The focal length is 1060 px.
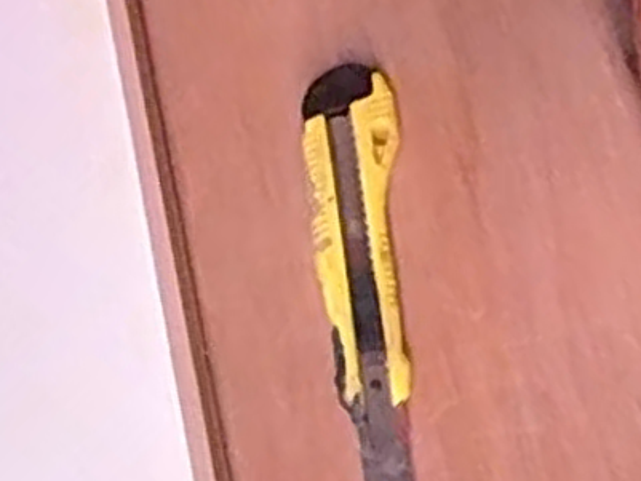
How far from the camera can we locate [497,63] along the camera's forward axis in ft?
1.546

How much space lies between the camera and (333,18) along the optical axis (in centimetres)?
48.5

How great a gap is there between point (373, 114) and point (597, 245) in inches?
4.31

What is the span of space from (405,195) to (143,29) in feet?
0.460

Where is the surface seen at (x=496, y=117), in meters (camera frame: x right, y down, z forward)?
(0.077, -0.054, 0.463)

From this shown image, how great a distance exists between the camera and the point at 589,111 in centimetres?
46.3

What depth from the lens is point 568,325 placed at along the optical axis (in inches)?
17.08

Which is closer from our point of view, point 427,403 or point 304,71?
point 427,403

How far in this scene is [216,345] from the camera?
44.2cm

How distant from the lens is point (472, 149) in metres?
0.459

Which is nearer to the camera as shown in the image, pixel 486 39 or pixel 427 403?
pixel 427 403

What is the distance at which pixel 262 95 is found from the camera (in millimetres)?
475

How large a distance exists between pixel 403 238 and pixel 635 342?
0.346ft

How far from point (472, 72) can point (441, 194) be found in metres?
0.059

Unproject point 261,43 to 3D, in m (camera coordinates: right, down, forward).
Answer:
(-0.027, -0.088, 0.482)

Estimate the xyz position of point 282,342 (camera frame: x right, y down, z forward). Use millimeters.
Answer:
(-16, 42, 439)

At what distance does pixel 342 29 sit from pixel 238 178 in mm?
84

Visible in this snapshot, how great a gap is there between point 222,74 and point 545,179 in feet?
0.493

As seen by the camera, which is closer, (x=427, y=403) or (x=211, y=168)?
(x=427, y=403)

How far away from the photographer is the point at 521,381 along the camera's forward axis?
0.427 metres

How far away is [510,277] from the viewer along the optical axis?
0.441 meters
